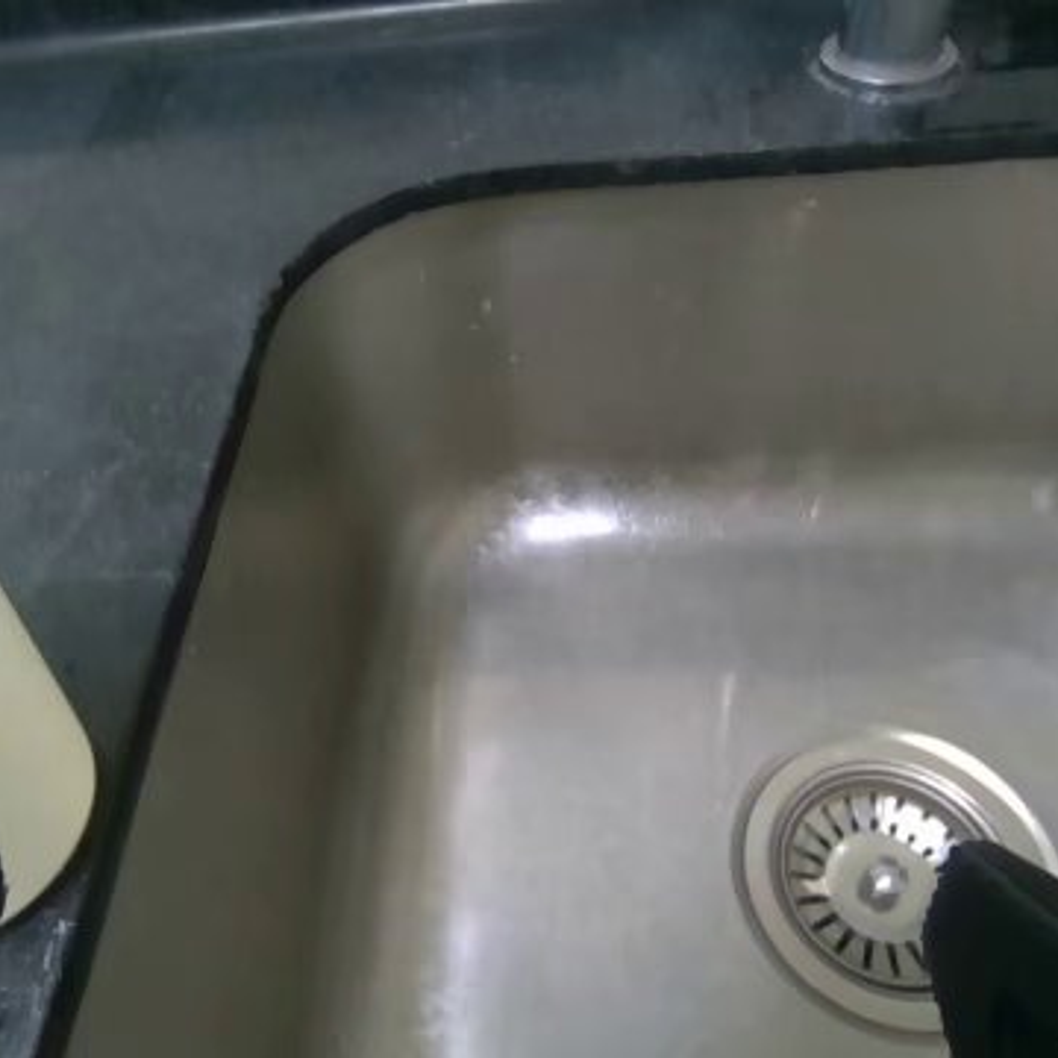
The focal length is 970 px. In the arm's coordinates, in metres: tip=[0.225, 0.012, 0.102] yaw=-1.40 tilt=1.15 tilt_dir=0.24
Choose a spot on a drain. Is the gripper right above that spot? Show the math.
Drain: at (862, 809)
Spot straight below the gripper: (535, 1026)
Gap right in the image ~ 0.120 m
Gap up in the image ~ 0.116 m
Image right, in the arm's axes = (cos(yaw), sin(yaw)) = (cos(-1.40), sin(-1.40)) = (0.170, -0.985)
Image up, in the arm's axes = (-sin(yaw), cos(yaw)) = (0.985, 0.170)
Move = gap right * image right + gap up * image up = 0.120 * (0.170, -0.985) + 0.116 * (0.985, 0.170) = (0.135, -0.098) m
Goal = tip + move = (0.225, 0.012) + (0.135, -0.098) = (0.360, -0.086) m
Distance to move = sqrt(0.135**2 + (-0.098)**2) = 0.167 m
Lined up (within 0.02 m)? 0.167 >= 0.02, so no
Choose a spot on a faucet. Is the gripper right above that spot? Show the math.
Faucet: at (889, 60)
Spot straight below the gripper: (535, 1026)
Gap right in the image ~ 0.139 m
Gap up in the image ~ 0.331 m
Image right, in the arm's axes = (cos(yaw), sin(yaw)) = (cos(-1.40), sin(-1.40)) = (0.170, -0.985)
Image up, in the arm's axes = (-sin(yaw), cos(yaw)) = (0.985, 0.170)
Move = gap right * image right + gap up * image up = 0.139 * (0.170, -0.985) + 0.331 * (0.985, 0.170) = (0.350, -0.081) m
Goal = tip + move = (0.225, 0.012) + (0.350, -0.081) = (0.575, -0.069) m
Distance to move = sqrt(0.350**2 + (-0.081)**2) = 0.359 m
Lined up (within 0.02 m)? 0.359 >= 0.02, so no
